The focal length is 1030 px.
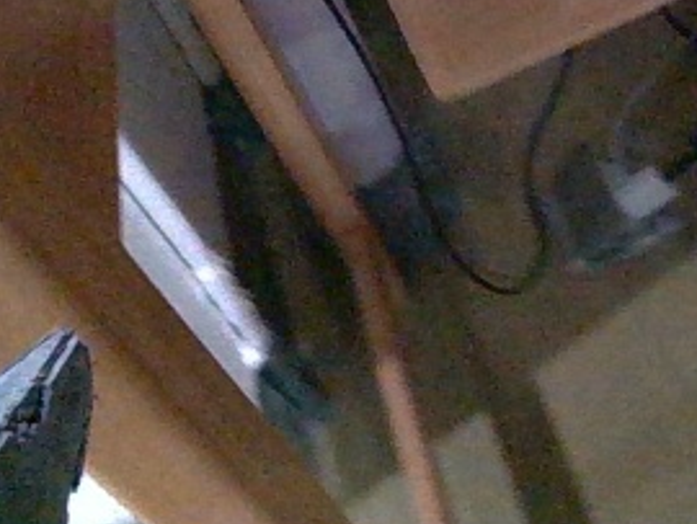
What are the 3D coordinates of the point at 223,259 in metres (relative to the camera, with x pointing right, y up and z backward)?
(-0.103, 0.004, -0.871)

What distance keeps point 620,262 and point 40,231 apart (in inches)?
29.96

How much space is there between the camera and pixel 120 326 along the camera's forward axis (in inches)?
10.62

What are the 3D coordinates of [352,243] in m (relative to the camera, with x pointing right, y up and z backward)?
(0.004, 0.017, -0.928)

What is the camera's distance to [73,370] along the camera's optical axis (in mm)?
98

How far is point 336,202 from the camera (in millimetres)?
902

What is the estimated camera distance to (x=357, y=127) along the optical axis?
0.88 m

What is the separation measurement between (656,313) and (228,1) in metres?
0.45

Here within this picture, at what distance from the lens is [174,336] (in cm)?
30.6

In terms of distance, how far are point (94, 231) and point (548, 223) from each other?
76.0cm

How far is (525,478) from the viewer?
33.28 inches

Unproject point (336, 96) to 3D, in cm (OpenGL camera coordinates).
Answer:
(-0.9, 13.9, -85.6)

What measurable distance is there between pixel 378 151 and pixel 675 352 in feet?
1.00

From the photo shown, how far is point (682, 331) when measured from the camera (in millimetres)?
869

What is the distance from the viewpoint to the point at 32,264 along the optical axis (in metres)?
0.24

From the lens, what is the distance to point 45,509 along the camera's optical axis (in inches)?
3.65
